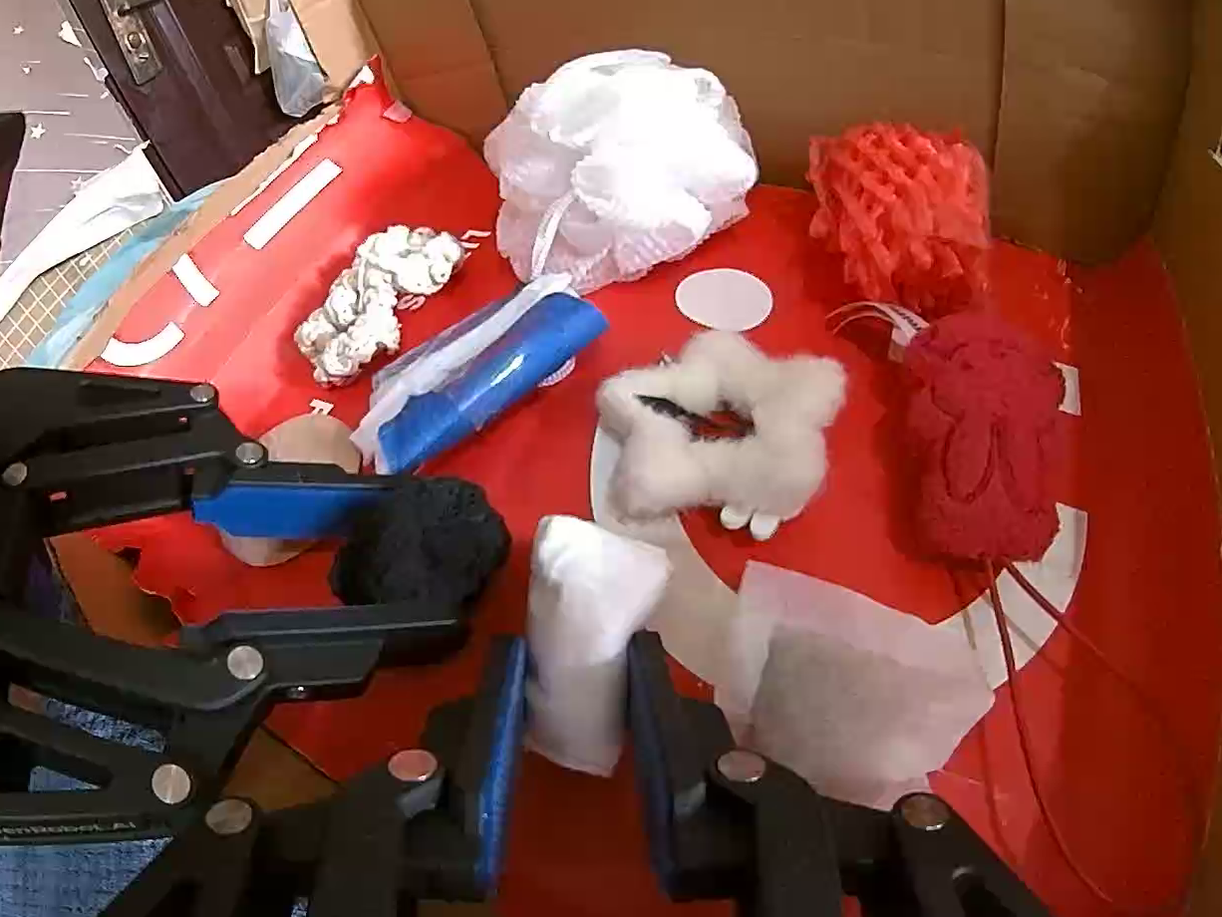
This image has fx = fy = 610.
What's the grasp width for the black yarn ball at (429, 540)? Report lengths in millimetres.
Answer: That'd be about 36mm.
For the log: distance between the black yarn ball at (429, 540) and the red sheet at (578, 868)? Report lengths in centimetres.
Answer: About 7cm.
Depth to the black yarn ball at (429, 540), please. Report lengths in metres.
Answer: 0.12m or so.
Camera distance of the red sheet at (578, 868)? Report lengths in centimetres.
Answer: Somewhere near 10cm.
